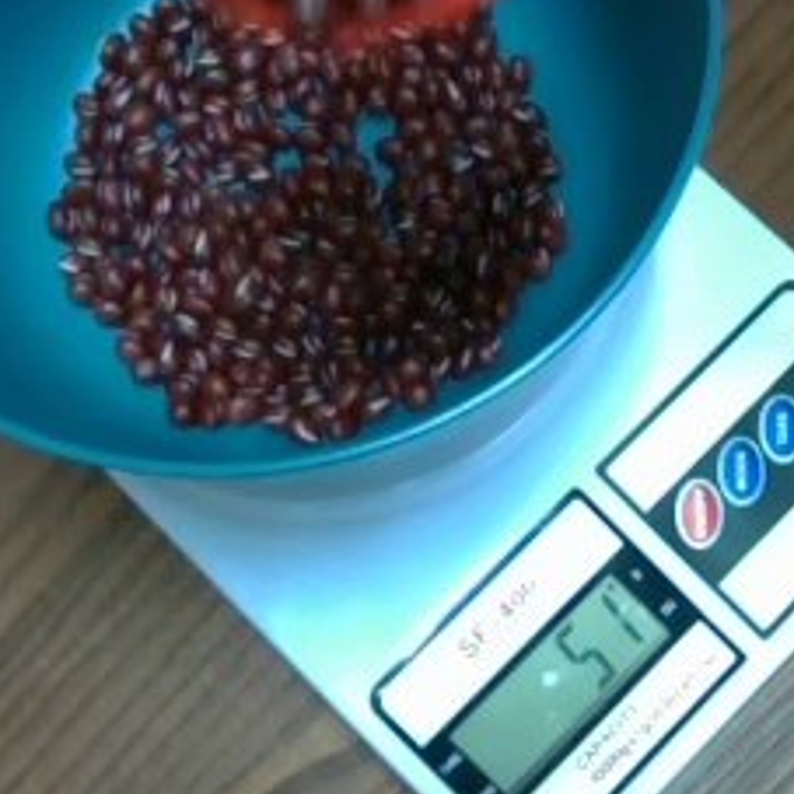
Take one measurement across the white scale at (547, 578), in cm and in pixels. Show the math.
Physical size ~ 15.1 cm
Edges: (328, 697), (781, 245)
Size in the image = sqrt((781 - 328)**2 + (697 - 245)**2) = 640 px
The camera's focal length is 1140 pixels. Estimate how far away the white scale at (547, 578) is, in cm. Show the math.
Distance = focal length * physical size / size in the image = 1140 * 15.1 / 640 = 26.9 cm
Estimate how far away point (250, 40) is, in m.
0.255
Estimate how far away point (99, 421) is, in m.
0.228
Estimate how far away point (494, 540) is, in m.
0.259
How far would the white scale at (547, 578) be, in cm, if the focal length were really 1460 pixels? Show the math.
Distance = focal length * physical size / size in the image = 1460 * 15.1 / 640 = 34.4 cm
